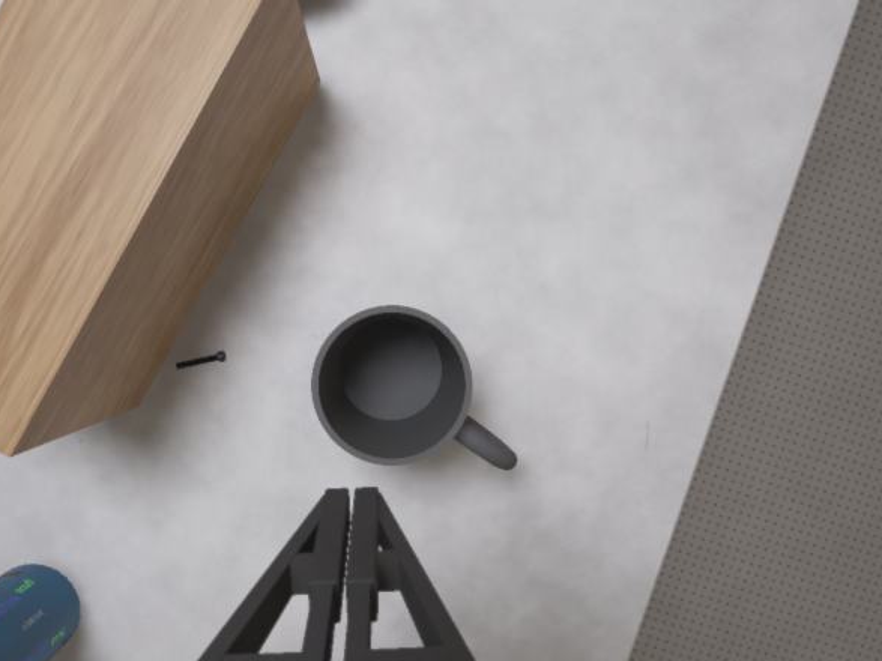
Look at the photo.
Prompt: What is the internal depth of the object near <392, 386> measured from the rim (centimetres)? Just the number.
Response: 8.8

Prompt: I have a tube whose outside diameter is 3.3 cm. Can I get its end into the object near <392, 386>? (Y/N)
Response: Y.

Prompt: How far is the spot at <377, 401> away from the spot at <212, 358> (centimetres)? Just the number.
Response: 9.6

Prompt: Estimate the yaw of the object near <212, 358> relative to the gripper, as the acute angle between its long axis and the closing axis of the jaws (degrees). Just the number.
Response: 10

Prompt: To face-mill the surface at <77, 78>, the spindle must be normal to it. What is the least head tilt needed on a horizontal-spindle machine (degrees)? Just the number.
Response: 90

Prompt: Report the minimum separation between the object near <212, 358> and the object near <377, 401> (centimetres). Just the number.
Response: 6.1

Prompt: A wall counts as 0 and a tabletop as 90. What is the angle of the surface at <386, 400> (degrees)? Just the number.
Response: 90

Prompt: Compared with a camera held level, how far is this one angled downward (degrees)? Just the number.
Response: 85

